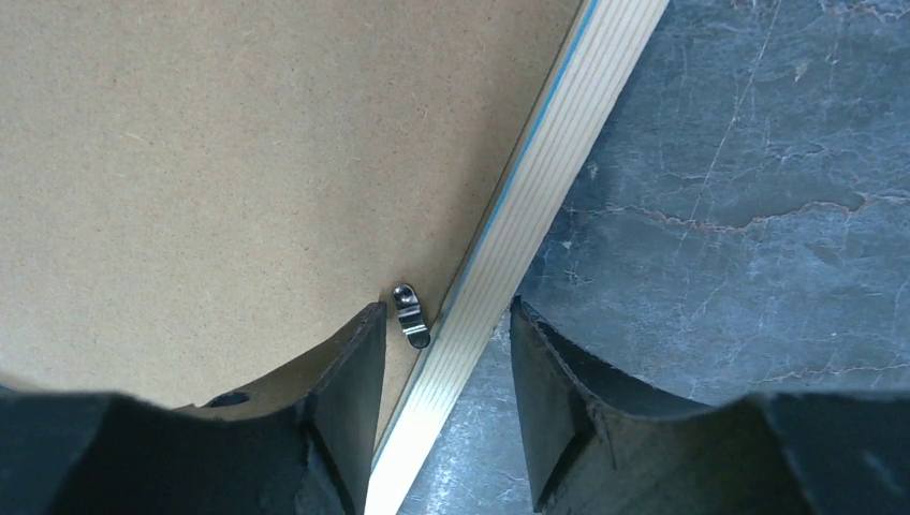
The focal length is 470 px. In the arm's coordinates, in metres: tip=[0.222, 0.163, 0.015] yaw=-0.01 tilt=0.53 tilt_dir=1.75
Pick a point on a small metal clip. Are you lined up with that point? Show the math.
Small metal clip: pixel (412, 322)
Going straight down, the gripper lands at: (447, 311)
Offset right in the picture ≈ -0.012 m
Offset up in the picture ≈ -0.005 m
Picture right, in the arm's axes = (cos(yaw), sin(yaw)) = (cos(-0.01), sin(-0.01)) = (1.000, -0.010)
Picture up, in the arm's axes = (-sin(yaw), cos(yaw)) = (0.010, 1.000)
Move = offset right × picture right + offset up × picture up = -0.012 × (1.000, -0.010) + (-0.005) × (0.010, 1.000) = (-0.012, -0.005) m
Target = tip + move = (0.222, 0.163) + (-0.012, -0.005) = (0.210, 0.158) m
Length of the move = √((-0.012)² + (-0.005)²) = 0.013 m
Lined up (within 0.02 m)? 0.013 < 0.02, so yes
